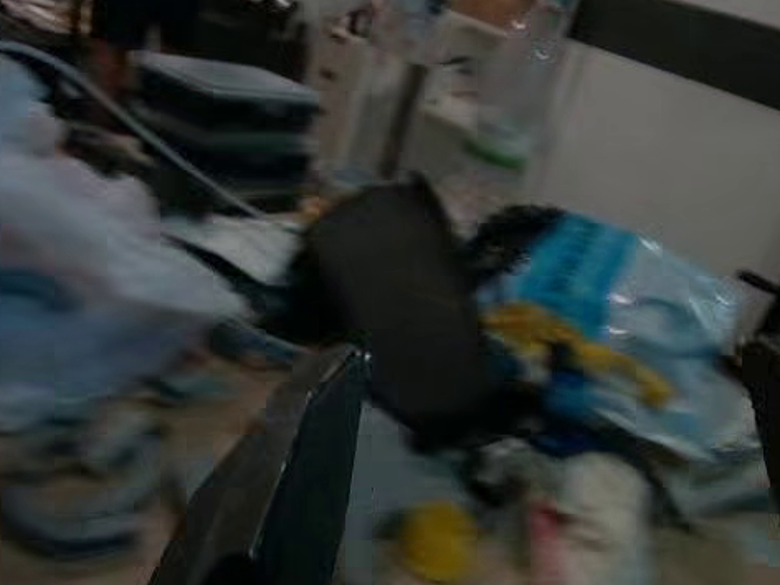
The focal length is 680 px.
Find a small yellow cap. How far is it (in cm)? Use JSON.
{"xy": [404, 539], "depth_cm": 29.3}
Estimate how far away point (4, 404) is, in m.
0.28
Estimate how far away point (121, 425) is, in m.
0.31
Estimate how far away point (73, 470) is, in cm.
27.6
